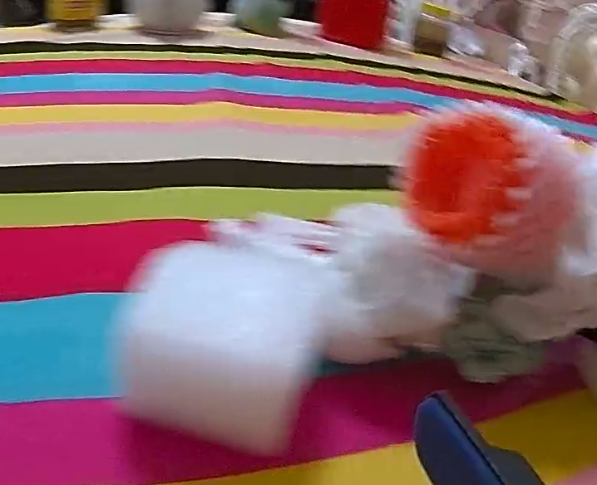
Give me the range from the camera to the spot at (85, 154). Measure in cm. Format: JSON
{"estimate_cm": 36.0}
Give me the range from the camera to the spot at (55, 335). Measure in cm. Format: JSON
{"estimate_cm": 20.9}
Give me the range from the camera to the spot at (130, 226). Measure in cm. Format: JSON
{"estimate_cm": 29.4}
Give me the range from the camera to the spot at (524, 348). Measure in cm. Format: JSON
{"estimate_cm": 23.2}
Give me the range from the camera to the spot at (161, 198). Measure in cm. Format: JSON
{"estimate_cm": 32.8}
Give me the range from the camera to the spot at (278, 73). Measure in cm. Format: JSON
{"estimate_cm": 63.9}
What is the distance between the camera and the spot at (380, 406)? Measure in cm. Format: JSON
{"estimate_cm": 21.9}
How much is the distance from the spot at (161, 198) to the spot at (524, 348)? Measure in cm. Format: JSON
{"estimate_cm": 23.8}
